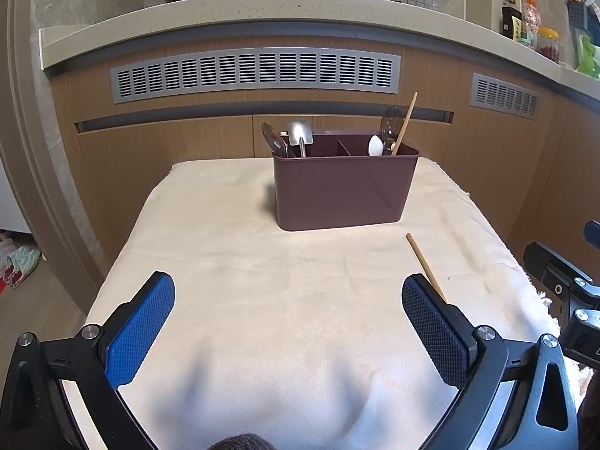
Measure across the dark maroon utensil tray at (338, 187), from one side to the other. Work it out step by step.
Actual span ≈ 13.2 cm
Edge pixels: (344, 131), (350, 226)
Apparent span = √((350 - 344)² + (226 - 131)²) = 95 px
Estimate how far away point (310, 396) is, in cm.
16.9
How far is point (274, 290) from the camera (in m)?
0.267
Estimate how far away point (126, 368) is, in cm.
6.3
